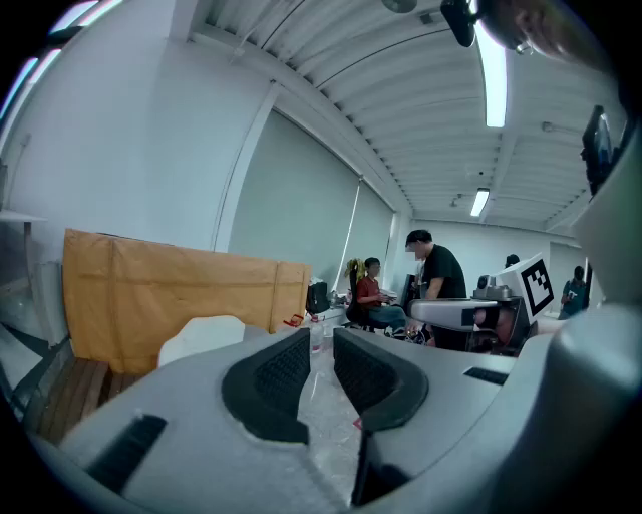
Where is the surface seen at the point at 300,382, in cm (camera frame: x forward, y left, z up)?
(8.6, 1.5, -8.8)

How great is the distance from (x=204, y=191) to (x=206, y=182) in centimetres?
6.9

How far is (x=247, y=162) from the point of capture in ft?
3.358

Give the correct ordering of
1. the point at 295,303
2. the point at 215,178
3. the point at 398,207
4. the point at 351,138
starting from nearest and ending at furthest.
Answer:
the point at 215,178, the point at 295,303, the point at 351,138, the point at 398,207

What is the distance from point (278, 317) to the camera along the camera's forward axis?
1.369 meters

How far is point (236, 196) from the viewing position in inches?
40.11

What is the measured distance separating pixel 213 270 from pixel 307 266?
895 millimetres

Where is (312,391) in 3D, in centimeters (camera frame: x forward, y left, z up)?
(102.6, 8.3, -114.4)

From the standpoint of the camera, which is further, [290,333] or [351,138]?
[351,138]

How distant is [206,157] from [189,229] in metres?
0.542

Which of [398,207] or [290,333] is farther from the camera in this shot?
[398,207]

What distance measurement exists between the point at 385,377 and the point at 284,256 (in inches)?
64.16

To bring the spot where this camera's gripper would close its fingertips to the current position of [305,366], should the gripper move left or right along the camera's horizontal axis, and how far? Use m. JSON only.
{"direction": "left", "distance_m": 0.020}

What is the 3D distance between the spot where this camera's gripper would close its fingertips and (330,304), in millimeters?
2054

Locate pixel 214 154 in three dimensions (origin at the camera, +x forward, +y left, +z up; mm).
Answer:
(859, 804, 757)

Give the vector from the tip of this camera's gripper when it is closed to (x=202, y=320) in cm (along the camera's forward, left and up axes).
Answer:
(70.7, 81.7, -38.6)

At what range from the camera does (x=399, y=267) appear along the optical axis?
3691mm

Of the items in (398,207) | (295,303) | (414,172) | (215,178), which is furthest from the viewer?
(398,207)

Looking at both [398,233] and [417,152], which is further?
[398,233]

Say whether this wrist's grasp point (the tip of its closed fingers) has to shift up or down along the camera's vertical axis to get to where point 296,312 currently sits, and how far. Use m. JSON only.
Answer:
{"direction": "down", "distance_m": 0.548}

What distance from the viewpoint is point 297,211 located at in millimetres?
1663

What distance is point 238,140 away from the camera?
0.952m

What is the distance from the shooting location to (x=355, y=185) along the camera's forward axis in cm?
237.5

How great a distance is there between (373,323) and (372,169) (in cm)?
239.0

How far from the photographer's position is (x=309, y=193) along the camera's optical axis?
174.5 centimetres

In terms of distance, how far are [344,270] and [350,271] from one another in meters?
0.360

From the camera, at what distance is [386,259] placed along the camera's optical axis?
3532 millimetres
